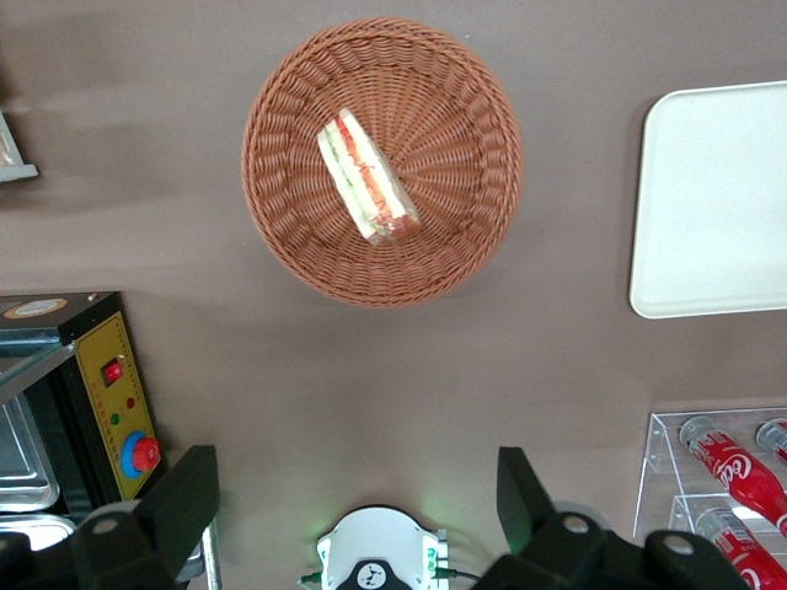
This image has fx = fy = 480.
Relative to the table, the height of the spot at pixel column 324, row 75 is 0.9 in.
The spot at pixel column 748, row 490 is 5.4 in above the table.
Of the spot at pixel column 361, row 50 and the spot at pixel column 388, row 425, the spot at pixel column 361, row 50 is higher.
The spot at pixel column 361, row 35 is 2.3 in above the table.
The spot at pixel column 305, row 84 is 1.2 in above the table.
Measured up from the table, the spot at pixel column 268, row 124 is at 1.8 in.
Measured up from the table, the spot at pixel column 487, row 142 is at 1.0 in.
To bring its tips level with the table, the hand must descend 17.0 in.
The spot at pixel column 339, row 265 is 0.9 in above the table.
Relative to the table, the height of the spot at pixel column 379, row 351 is 0.0 in.
